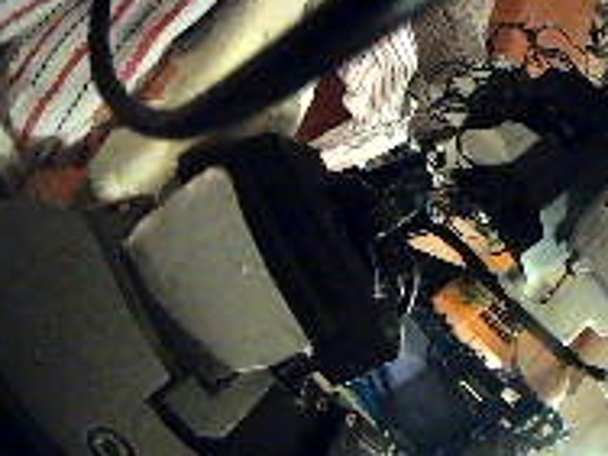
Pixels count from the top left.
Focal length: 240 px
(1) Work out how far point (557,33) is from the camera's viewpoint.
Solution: Point (557,33) sits about 208 mm away.
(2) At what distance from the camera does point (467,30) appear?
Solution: Roughly 172 mm.
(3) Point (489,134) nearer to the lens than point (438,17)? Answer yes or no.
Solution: yes
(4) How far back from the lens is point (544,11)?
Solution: Point (544,11) sits about 168 mm away.
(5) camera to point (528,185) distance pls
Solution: Roughly 88 mm.
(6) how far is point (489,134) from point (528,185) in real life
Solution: Straight line: 45 mm.
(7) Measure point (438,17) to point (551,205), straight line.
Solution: It comes to 223 mm.
